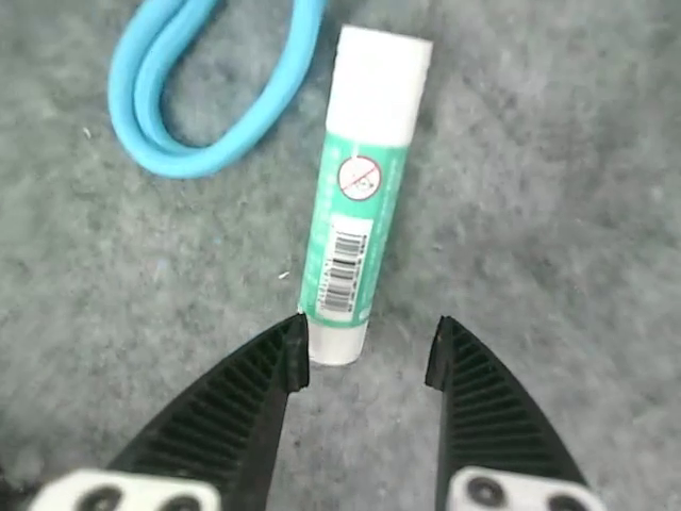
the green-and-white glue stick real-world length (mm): 84
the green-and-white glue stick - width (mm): 19
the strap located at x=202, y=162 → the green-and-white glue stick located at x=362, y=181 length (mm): 42
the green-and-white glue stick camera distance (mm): 110
